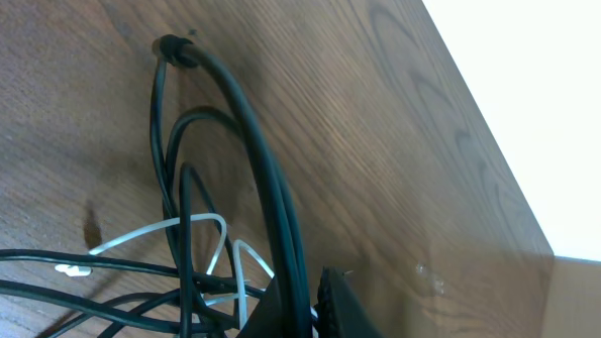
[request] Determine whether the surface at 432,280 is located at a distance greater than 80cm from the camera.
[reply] No
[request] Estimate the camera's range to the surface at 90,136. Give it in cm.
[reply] 20.6cm
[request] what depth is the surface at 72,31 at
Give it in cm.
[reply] 20.2cm
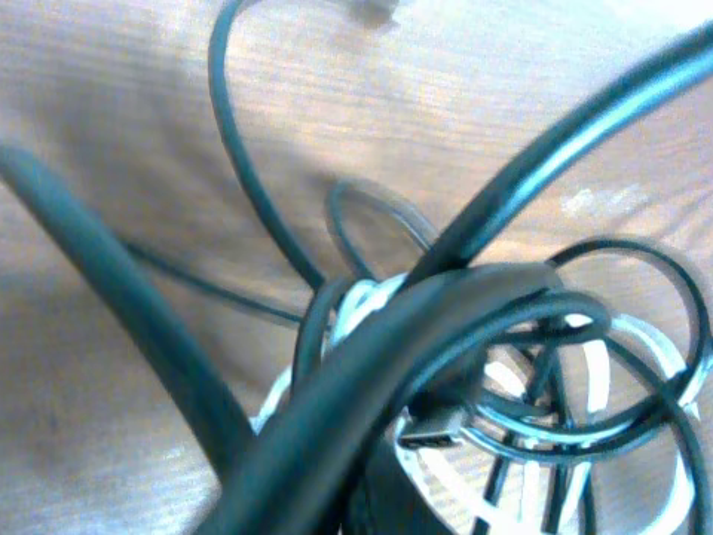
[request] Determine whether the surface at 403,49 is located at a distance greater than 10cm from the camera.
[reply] Yes
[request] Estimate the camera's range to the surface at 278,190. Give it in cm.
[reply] 18.1cm
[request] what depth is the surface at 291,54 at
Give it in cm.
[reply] 20.1cm
